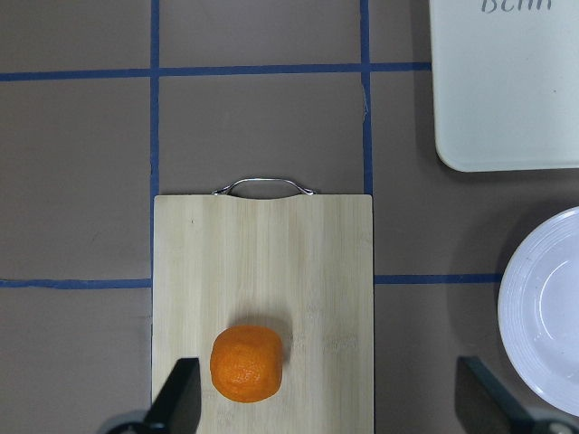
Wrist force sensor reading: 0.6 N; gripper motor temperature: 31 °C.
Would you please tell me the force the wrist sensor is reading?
0.6 N
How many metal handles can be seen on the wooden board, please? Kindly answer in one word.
One
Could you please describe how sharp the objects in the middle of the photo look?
Fairly sharp and clear
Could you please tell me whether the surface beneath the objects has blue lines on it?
Yes, the surface has blue lines running across it.
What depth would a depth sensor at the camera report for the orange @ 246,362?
Around 390 mm.
